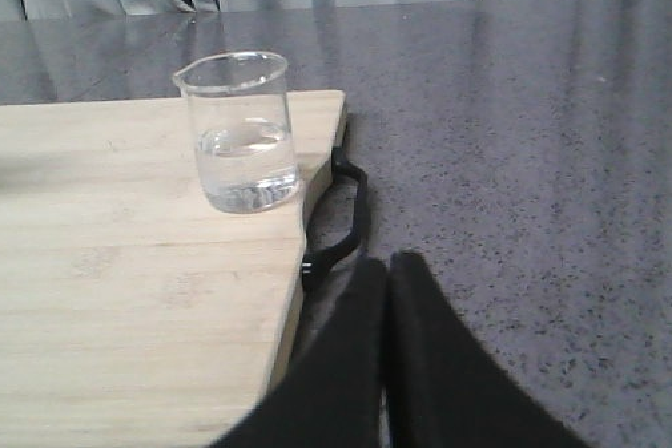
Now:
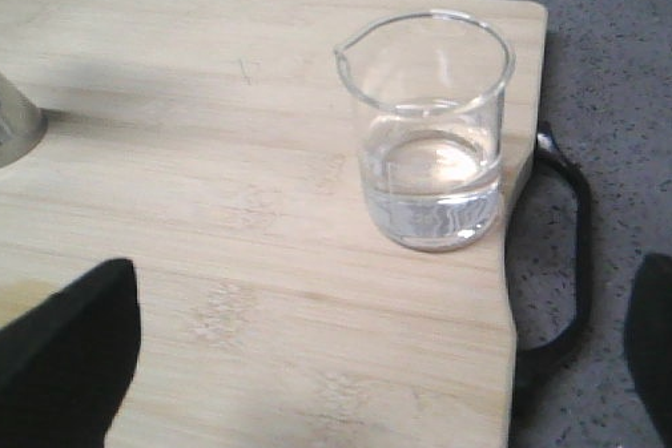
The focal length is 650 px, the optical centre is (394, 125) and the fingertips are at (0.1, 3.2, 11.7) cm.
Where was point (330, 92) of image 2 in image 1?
[181, 149]
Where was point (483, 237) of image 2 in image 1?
[288, 201]
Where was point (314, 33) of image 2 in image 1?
[170, 121]
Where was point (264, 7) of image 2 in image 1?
[129, 112]
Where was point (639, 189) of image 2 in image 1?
[406, 182]
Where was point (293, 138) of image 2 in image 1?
[150, 174]
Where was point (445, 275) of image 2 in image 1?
[259, 221]
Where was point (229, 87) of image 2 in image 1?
[100, 155]
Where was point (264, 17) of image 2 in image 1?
[129, 117]
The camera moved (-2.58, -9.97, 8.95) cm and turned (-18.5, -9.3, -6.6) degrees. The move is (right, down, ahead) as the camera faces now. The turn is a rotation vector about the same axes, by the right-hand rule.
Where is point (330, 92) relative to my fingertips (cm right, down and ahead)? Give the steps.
In image 1: (181, 149)
Lens distortion: small
Corrected for the turn = (181, 149) rotated by (18.5, 9.3, 6.6) degrees = (297, -82)
Parallax in y = -82 - 92 = -174 px
Pixels from centre = -82 - 125 = -207 px
Depth = (focal length * move down - pixels from centre * move ahead) / parallax = (650 * (-9.97) - (-207) * 8.95) / (-174) = (-6480.5 - (-1852.65)) / (-174) = -4627.85 / (-174) = 26.6 cm
Right of the camera = (x - centre x) * depth / focal length = (330 - 394) * 26.6 / 650 = -2.6 cm
Down from the camera = (y - centre y) * depth / focal length = (92 - 125) * 26.6 / 650 = -1.4 cm
Offset = (right, down, depth) - fingertips = (-2.6, -1.4, 26.6) - (0.1, 3.2, 11.7) = (-2.7, -4.6, 14.9) cm
Between the fingers? no
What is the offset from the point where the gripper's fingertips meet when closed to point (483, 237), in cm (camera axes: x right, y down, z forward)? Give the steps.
In image 1: (288, 201)
Lens distortion: small
Corrected for the turn = (288, 201) rotated by (18.5, 9.3, 6.6) degrees = (398, -17)
Parallax in y = -17 - 237 = -254 px
Pixels from centre = -17 - 125 = -142 px
Depth = (focal length * move down - pixels from centre * move ahead) / parallax = (650 * (-9.97) - (-142) * 8.95) / (-254) = (-6480.5 - (-1270.9)) / (-254) = -5209.6 / (-254) = 20.5 cm
Right of the camera = (x - centre x) * depth / focal length = (483 - 394) * 20.5 / 650 = 2.8 cm
Down from the camera = (y - centre y) * depth / focal length = (237 - 125) * 20.5 / 650 = 3.5 cm
Offset = (right, down, depth) - fingertips = (2.8, 3.5, 20.5) - (0.1, 3.2, 11.7) = (2.7, 0.3, 8.8) cm
Between the fingers? no
